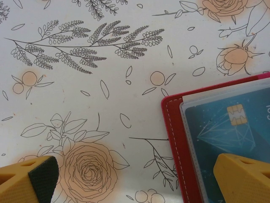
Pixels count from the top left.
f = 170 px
Input: Roughly how far is the teal credit card at pixel (219, 131) from the surface at (168, 64) in the actual scene? Roughly is fine.
Output: 5 cm
Input: Based on this photo, what's the distance between the surface at (26, 121) and the surface at (215, 48)? Roughly is fine.
Output: 14 cm
Input: Which is at less depth: the surface at (15, 114) or the teal credit card at pixel (219, 131)?
Output: the teal credit card at pixel (219, 131)
Input: I'm wondering how far the surface at (15, 114) is from the surface at (184, 51). Roughly is fine.
Output: 12 cm
Input: Camera-to-surface at (194, 147) range? Roughly is fine.
Output: 10 cm
Input: What's the depth to the surface at (184, 51)? Roughly is fine.
Output: 10 cm
Input: Give the 3D distance separating the surface at (194, 147) and the surface at (18, 34). Roughly is fine.
Output: 14 cm
